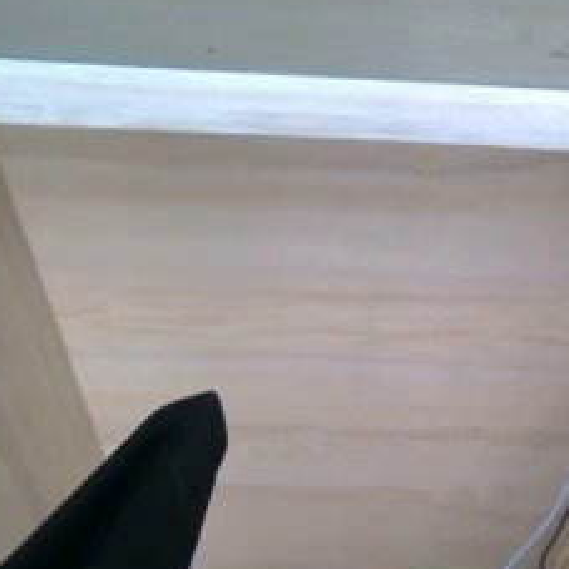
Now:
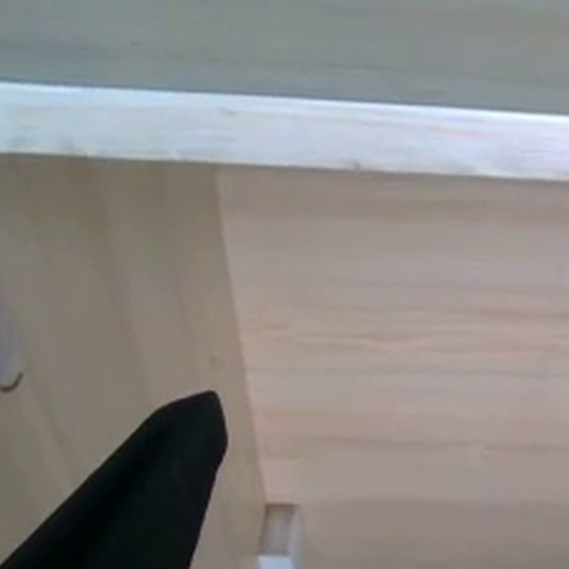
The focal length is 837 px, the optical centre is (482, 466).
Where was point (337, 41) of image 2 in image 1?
out of view
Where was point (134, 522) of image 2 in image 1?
on the gripper
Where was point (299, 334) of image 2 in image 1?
[113, 316]
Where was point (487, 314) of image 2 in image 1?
[296, 296]
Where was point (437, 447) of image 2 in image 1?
[275, 430]
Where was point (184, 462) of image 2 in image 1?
on the gripper
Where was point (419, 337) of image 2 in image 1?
[233, 318]
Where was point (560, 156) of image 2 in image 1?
out of view
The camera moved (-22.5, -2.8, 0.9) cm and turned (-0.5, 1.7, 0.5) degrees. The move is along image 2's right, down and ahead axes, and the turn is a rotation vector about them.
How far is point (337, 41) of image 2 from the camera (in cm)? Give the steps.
Match in image 1: out of view, so can't triangulate
Depth: about 22.3 cm
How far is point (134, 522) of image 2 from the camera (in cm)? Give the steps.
Match in image 1: it moves with the camera, so can't triangulate
Depth: about 10.2 cm
